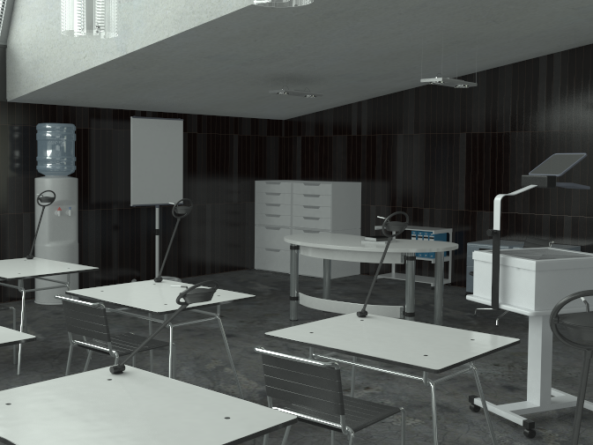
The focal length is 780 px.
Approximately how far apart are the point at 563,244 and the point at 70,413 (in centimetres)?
670

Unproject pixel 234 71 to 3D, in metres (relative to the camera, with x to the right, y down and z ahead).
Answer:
(-0.59, -1.43, 7.36)

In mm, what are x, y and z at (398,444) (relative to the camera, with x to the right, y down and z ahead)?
(518, 1126, 4020)

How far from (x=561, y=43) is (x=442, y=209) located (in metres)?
2.31

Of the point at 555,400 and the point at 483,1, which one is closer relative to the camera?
the point at 555,400

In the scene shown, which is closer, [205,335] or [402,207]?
[205,335]

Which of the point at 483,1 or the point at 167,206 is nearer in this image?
the point at 483,1

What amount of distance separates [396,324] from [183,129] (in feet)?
19.8

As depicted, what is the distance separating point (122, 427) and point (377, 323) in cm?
172

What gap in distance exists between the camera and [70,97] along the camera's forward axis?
7.70 metres

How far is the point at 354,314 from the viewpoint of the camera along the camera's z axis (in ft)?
13.1

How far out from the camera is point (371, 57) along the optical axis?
7392 mm

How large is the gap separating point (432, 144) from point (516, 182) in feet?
3.72

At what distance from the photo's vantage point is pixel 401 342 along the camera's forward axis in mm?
3385

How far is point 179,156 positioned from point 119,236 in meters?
1.11

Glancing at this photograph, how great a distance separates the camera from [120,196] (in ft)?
28.4

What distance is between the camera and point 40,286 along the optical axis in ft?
25.1

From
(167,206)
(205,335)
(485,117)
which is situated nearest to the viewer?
(205,335)

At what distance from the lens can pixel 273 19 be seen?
19.0ft

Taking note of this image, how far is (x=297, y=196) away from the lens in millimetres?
9721

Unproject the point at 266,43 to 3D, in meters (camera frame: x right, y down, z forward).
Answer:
(-0.25, -1.49, 6.45)

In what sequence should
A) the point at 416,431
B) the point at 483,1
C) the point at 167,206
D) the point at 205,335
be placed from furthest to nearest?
the point at 167,206 > the point at 205,335 > the point at 483,1 > the point at 416,431

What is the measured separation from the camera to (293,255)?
273 inches
